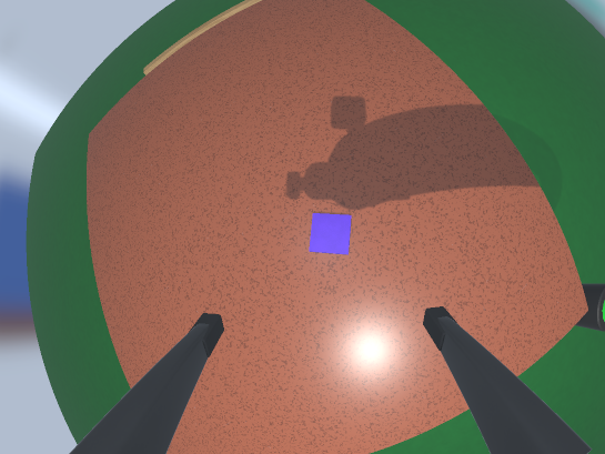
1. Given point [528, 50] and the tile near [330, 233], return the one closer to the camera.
the tile near [330, 233]
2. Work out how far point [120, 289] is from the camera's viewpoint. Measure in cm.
45.3 centimeters
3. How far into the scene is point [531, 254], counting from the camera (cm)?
27.6 centimeters
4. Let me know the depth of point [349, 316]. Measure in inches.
13.2 inches
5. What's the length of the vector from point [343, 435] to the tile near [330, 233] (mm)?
322 millimeters
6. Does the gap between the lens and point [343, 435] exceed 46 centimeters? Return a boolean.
false
